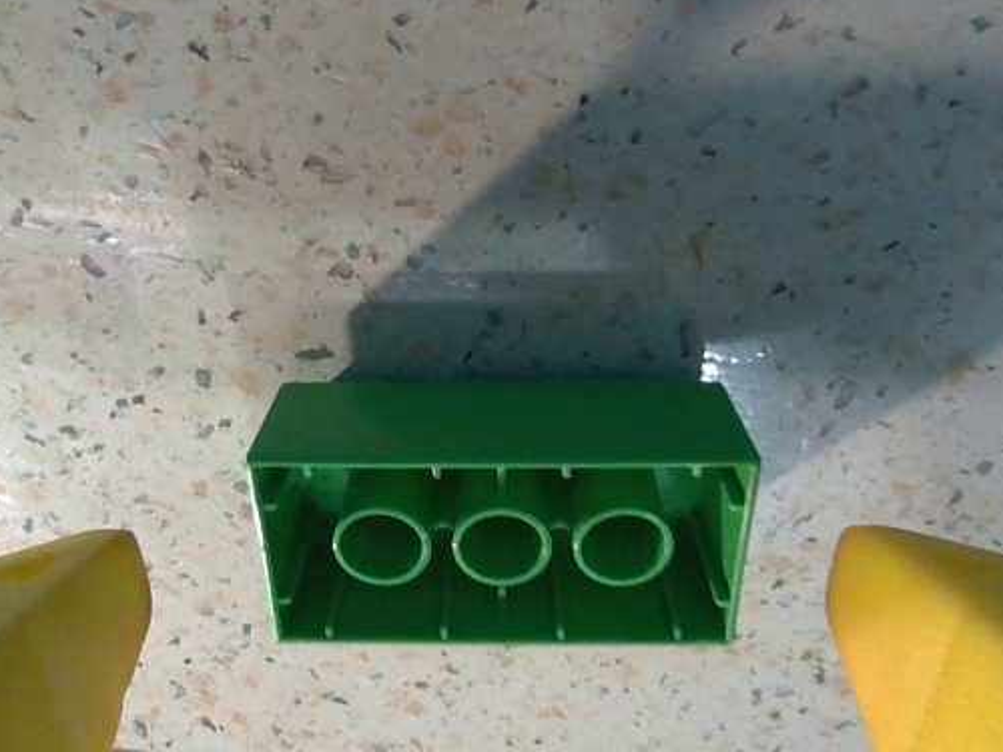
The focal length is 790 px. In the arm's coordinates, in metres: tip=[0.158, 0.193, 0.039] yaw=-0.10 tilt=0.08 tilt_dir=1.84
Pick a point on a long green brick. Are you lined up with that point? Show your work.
Long green brick: at (506, 454)
Going straight down, the gripper lands at: (487, 514)
Error right in the picture ≈ 0.002 m
Error up in the picture ≈ 0.008 m
Picture right, in the arm's axes = (cos(yaw), sin(yaw)) = (cos(-0.10), sin(-0.10)) = (0.995, -0.100)
Picture up, in the arm's axes = (-sin(yaw), cos(yaw)) = (0.100, 0.995)
Move = error right * picture right + error up * picture up = 0.002 * (0.995, -0.100) + 0.008 * (0.100, 0.995) = (0.003, 0.008) m
Goal = tip + move = (0.158, 0.193) + (0.003, 0.008) = (0.161, 0.201) m
Length of the move = sqrt(0.003^2 + 0.008^2) = 0.009 m
Lined up (within 0.02 m)? 0.009 < 0.02, so yes
